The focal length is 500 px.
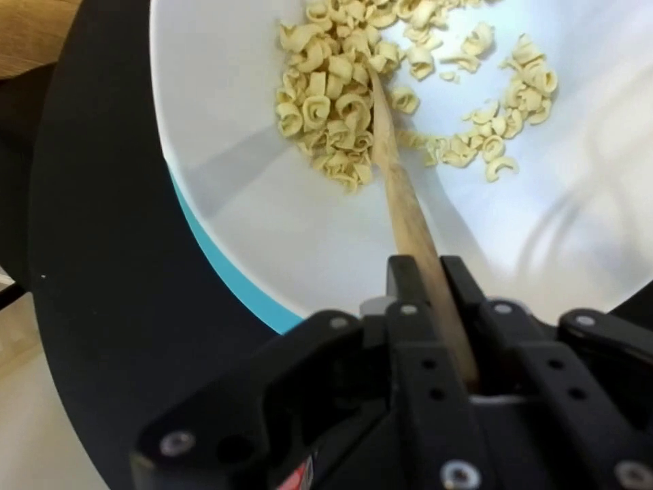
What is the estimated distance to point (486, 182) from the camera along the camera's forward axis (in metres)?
0.347

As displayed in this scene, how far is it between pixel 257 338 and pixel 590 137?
0.346 m

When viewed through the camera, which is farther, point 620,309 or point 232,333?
point 232,333

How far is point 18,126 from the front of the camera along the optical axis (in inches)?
31.58

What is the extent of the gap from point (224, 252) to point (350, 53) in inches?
6.49

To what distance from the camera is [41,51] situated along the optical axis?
4.114ft

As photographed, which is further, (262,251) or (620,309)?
(620,309)

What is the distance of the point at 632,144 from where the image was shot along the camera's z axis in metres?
0.270

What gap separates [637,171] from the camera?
0.862ft

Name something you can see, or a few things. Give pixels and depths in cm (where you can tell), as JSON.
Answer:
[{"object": "pasta", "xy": [338, 101], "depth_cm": 33.9}, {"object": "spoon", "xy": [405, 204]}]

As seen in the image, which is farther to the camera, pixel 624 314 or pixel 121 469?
pixel 624 314

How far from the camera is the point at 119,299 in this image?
0.521 m

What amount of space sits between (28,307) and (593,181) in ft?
4.589

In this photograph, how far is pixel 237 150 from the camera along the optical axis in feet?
0.977

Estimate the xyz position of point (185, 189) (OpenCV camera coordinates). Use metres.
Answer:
(-0.074, -0.029, 0.263)

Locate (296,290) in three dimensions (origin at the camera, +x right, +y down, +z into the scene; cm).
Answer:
(-1.7, 2.6, 28.3)

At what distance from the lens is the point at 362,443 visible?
8.7 cm

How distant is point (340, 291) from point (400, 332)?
18.2cm
